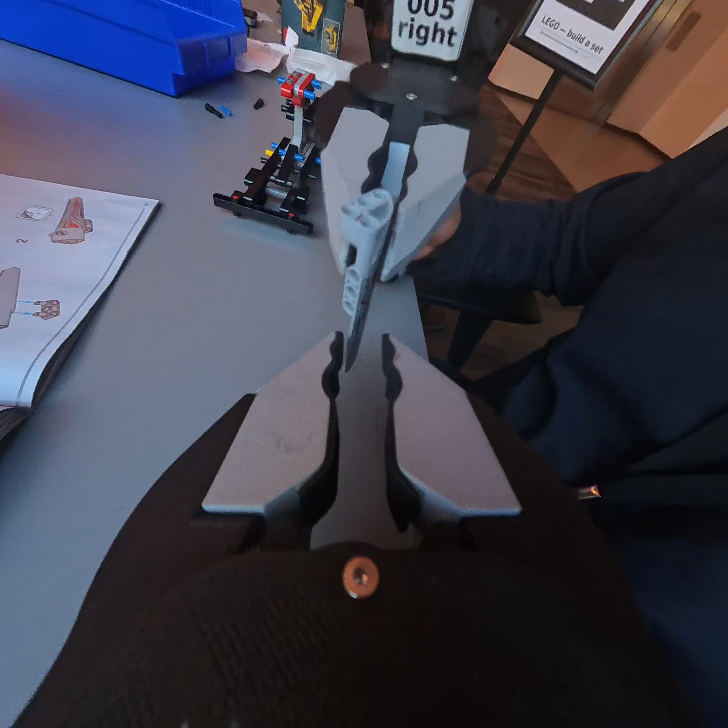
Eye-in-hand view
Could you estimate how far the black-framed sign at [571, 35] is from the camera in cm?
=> 68cm
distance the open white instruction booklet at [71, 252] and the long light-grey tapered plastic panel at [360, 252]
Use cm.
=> 23cm
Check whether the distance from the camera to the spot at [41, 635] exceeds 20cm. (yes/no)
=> no
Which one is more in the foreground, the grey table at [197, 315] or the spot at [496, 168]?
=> the grey table at [197, 315]
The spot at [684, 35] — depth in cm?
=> 406cm
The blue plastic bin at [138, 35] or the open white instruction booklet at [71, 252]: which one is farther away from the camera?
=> the blue plastic bin
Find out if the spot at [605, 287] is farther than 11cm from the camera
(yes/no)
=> yes
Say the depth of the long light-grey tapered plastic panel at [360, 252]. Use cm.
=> 10cm
